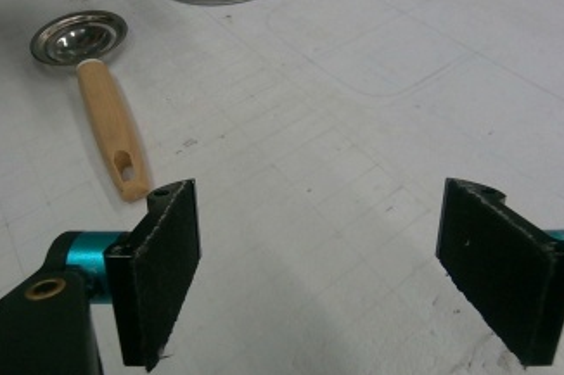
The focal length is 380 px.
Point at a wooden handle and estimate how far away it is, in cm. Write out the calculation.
Location: (113, 128)
Edges: (96, 135), (132, 123)
Size in pixels = √((132 − 96)² + (135 − 123)²) = 38 px
Real size ≈ 2.2 cm
Depth = focal length × real size ÷ size in pixels = 380 × 2.2 ÷ 38 = 22.0 cm
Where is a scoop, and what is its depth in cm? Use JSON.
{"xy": [85, 33], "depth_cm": 30.4}
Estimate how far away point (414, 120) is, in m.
0.239
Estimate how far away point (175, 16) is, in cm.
32.8
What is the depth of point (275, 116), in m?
0.248
